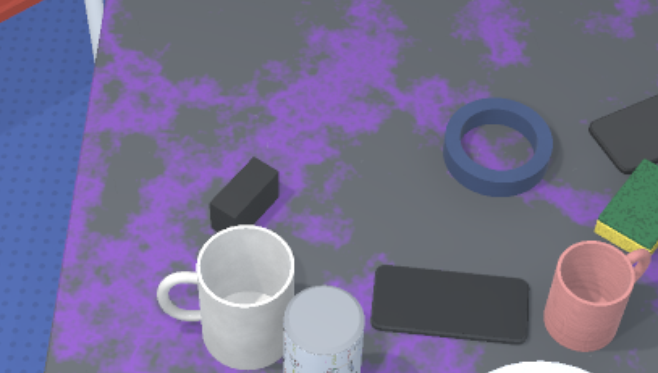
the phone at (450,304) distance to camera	1.32 meters
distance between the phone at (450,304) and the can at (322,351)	0.20 meters
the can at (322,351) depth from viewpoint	1.16 meters
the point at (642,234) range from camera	1.34 meters
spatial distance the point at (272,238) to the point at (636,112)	0.43 meters
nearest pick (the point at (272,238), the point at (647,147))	the point at (272,238)
